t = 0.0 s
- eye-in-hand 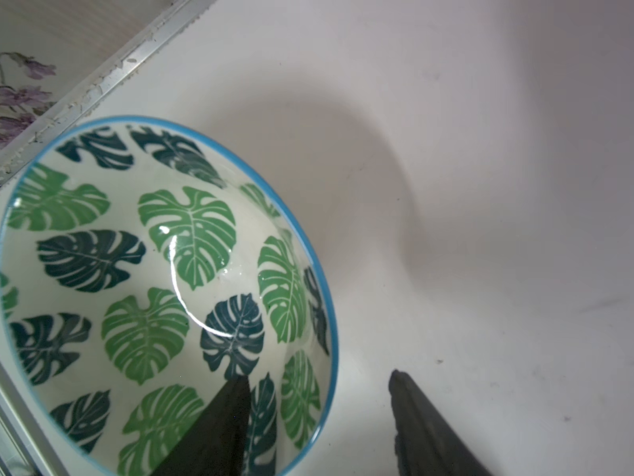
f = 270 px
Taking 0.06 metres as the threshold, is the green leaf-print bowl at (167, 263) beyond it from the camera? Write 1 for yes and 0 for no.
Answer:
1
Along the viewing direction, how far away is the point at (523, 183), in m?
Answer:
Around 0.108 metres
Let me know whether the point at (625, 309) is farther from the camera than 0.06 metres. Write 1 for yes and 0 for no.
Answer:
1
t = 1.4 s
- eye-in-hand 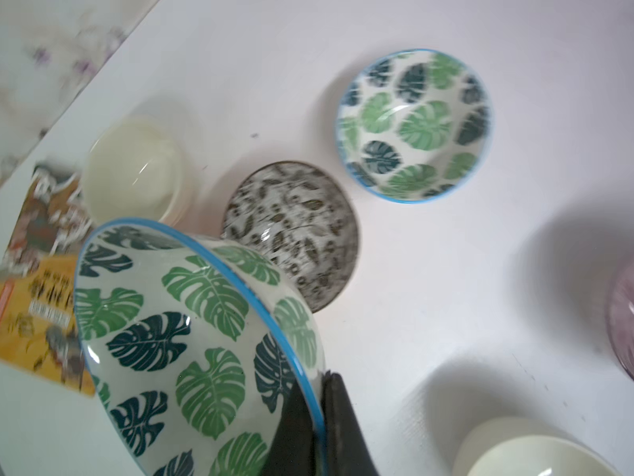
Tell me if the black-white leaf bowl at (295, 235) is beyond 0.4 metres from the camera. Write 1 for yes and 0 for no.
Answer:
0
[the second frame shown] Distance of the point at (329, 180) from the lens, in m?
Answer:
Around 0.202 metres
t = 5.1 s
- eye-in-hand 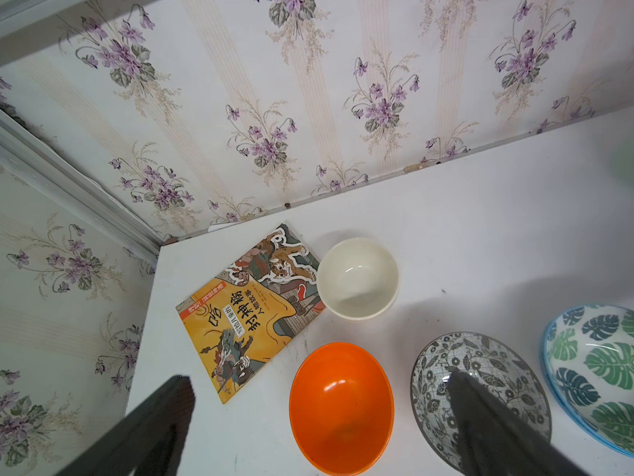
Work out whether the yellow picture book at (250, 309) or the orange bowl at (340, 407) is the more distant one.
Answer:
The yellow picture book
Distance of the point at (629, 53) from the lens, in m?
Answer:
Around 0.426 metres
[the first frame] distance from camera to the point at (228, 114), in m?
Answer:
Around 0.127 metres
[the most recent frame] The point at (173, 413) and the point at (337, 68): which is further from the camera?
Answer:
The point at (337, 68)
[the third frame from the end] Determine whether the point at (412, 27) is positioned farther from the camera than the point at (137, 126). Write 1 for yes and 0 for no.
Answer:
1
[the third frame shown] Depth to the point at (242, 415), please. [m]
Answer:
Around 0.372 metres
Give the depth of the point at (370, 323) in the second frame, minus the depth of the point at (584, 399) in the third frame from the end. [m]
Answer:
0.149 metres
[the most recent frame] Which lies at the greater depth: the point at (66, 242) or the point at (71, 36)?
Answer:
The point at (66, 242)
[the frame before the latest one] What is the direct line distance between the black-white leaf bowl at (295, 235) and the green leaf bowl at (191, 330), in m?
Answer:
Around 0.140 metres
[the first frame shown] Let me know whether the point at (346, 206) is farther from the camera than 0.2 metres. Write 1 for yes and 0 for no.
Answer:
0
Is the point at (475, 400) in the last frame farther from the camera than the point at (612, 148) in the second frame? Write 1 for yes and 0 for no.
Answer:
0
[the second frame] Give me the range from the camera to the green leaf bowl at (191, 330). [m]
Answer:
Around 0.137 metres
